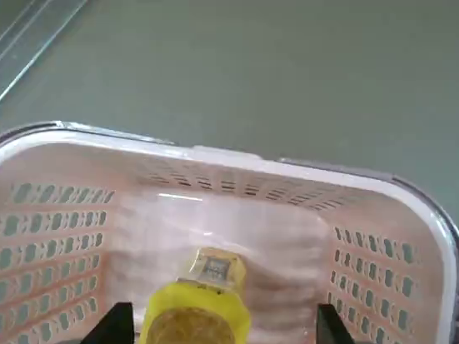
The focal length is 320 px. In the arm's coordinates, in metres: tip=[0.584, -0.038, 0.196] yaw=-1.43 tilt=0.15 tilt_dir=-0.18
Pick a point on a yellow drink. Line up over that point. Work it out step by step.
Yellow drink: at (194, 334)
Where the gripper would land: (228, 289)
Error right in the picture ≈ -0.016 m
Error up in the picture ≈ -0.013 m
Picture right, in the arm's axes = (cos(yaw), sin(yaw)) = (cos(-1.43), sin(-1.43)) = (0.140, -0.990)
Picture up, in the arm's axes = (-sin(yaw), cos(yaw)) = (0.990, 0.140)
Move = error right × picture right + error up × picture up = -0.016 × (0.140, -0.990) + (-0.013) × (0.990, 0.140) = (-0.015, 0.014) m
Goal = tip + move = (0.584, -0.038) + (-0.015, 0.014) = (0.569, -0.024) m
Distance to move = √((-0.015)² + 0.014²) = 0.021 m
Lined up before the move (within 0.02 m)? 0.021 ≥ 0.02, so no
